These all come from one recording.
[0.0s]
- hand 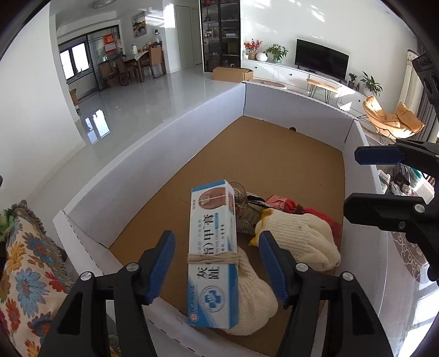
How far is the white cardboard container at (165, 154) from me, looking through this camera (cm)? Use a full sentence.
The camera sees the white cardboard container at (165, 154) at a depth of 27.1cm.
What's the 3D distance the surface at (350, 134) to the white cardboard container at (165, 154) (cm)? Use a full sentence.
Measured in 3D, the distance from the surface at (350, 134) to the white cardboard container at (165, 154) is 40.5cm.
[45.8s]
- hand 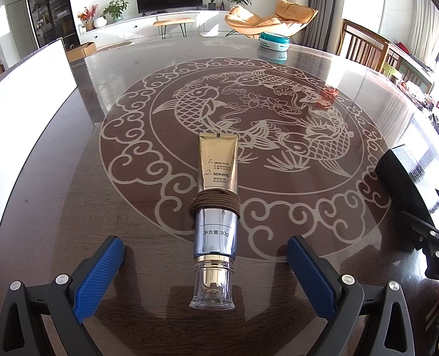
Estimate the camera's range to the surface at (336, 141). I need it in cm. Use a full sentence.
The depth of the surface at (336, 141) is 19.3cm.
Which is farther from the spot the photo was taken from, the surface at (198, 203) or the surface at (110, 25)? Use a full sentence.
Seen from the camera, of the surface at (198, 203) and the surface at (110, 25) the further one is the surface at (110, 25).
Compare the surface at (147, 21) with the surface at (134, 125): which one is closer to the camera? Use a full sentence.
Between the surface at (147, 21) and the surface at (134, 125), the lens is nearest to the surface at (134, 125).
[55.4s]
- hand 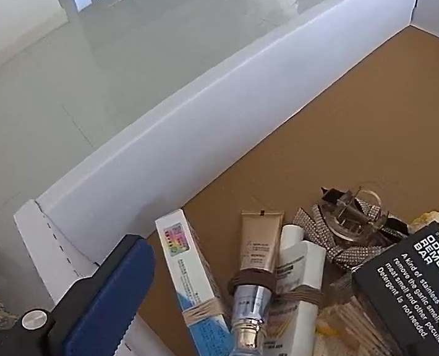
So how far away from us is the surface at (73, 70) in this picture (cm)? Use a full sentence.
The surface at (73, 70) appears at a camera distance of 163.6cm.
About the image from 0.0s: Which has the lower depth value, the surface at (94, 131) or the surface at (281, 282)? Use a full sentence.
Comparing the surface at (94, 131) and the surface at (281, 282), the smaller distance from the camera belongs to the surface at (281, 282).
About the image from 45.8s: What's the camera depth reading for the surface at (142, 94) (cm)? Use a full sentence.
The range from the camera to the surface at (142, 94) is 22.9cm.
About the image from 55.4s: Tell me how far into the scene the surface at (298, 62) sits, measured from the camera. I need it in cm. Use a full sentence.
In camera coordinates, the surface at (298, 62) has a depth of 34.1cm.
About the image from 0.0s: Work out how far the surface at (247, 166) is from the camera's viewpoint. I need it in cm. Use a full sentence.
Seen from the camera, the surface at (247, 166) lies at a depth of 31.5cm.
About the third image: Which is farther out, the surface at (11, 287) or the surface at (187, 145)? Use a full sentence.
Between the surface at (11, 287) and the surface at (187, 145), the object deeper in the scene is the surface at (11, 287).
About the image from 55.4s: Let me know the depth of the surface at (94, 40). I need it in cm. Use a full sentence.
The surface at (94, 40) is at a depth of 175.3cm.
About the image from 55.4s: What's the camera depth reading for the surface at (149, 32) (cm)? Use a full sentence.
The surface at (149, 32) is at a depth of 166.7cm.
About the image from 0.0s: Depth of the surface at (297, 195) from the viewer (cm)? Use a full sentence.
Along the camera's viewing axis, the surface at (297, 195) is 26.4cm out.
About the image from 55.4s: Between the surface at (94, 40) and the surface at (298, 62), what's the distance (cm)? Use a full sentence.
The direct distance between the surface at (94, 40) and the surface at (298, 62) works out to 167.6cm.
